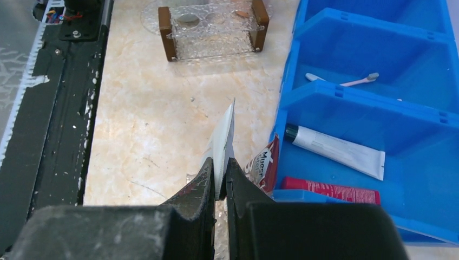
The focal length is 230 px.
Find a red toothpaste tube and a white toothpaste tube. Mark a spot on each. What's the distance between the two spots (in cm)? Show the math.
Red toothpaste tube: pixel (351, 194), depth ≈ 33.5 cm
White toothpaste tube: pixel (353, 154), depth ≈ 36.5 cm
Offset across the image ≈ 5.8 cm
Depth offset = 36.5 − 33.5 = 3.0 cm
Distance = √(offset across the image² + depth offset²) = √(5.8² + 3.0²) = 6.5 cm
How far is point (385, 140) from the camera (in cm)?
35.4
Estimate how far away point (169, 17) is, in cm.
39.9
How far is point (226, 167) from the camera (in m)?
0.12
